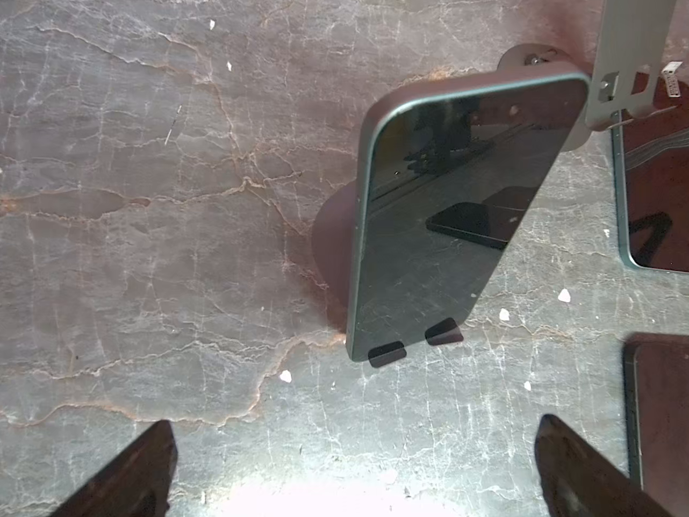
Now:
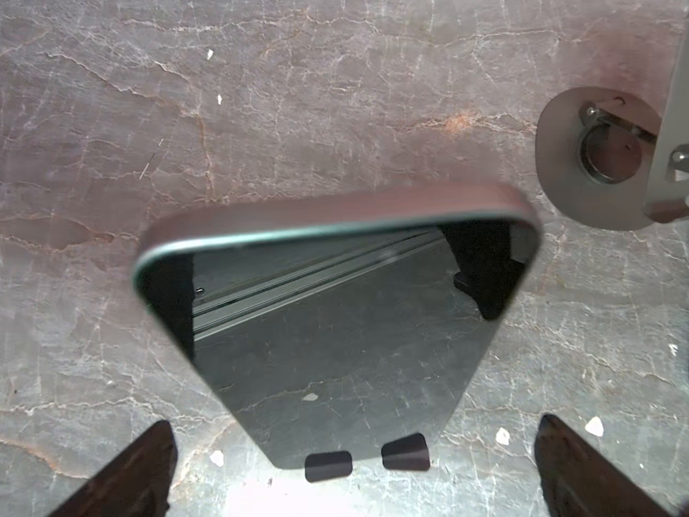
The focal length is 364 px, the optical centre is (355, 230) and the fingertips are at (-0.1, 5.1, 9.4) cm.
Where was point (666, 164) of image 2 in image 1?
[598, 89]
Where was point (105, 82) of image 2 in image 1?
[109, 54]
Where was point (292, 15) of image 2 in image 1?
out of view
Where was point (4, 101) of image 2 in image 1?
out of view
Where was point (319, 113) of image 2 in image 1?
[322, 74]
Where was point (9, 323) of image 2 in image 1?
[55, 295]
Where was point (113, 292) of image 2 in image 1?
[160, 251]
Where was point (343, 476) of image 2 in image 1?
[399, 360]
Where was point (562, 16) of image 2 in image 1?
out of view
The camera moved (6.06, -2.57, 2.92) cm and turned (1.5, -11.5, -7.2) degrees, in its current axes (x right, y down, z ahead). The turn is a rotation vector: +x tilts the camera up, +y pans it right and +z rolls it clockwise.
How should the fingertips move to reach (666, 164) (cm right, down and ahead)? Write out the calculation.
In image 1: (598, 89)
Lens distortion: small
Without the rotation = (598, 89) rotated by (-1.5, 11.5, 7.2) degrees = (738, 117)
Shift in x = 738 - 666 = 72 px
Pixels from centre = 738 - 355 = 383 px
Depth = (focal length × move right - pixels from centre × move ahead) / shift = (364 × 6.06 - 383 × 2.92) / 72 = (2205.84 - 1118.36) / 72 = 1087.48 / 72 = 15.1 cm
Right of the camera = (x - centre x) × depth / focal length = (666 - 355) × 15.1 / 364 = 12.9 cm
Down from the camera = (y - centre y) × depth / focal length = (164 - 230) × 15.1 / 364 = -2.7 cm
Offset = (right, down, depth) - fingertips = (12.9, -2.7, 15.1) - (-0.1, 5.1, 9.4) = (13.0, -7.8, 5.7) cm
Between the fingers? no
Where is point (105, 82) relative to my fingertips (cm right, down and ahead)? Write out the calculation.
In image 1: (109, 54)
Lens distortion: small
Without the rotation = (109, 54) rotated by (-1.5, 11.5, 7.2) degrees = (226, 60)
Shift in x = 226 - 105 = 121 px
Pixels from centre = 226 - 355 = -129 px
Depth = (focal length × move right - pixels from centre × move ahead) / shift = (364 × 6.06 - (-129) × 2.92) / 121 = (2205.84 - (-376.68)) / 121 = 2582.52 / 121 = 21.3 cm
Right of the camera ≈ -14.7 cm
Down from the camera ≈ -8.2 cm
Offset = (right, down, depth) - fingertips = (-14.7, -8.2, 21.3) - (-0.1, 5.1, 9.4) = (-14.6, -13.3, 11.9) cm
Between the fingers? no
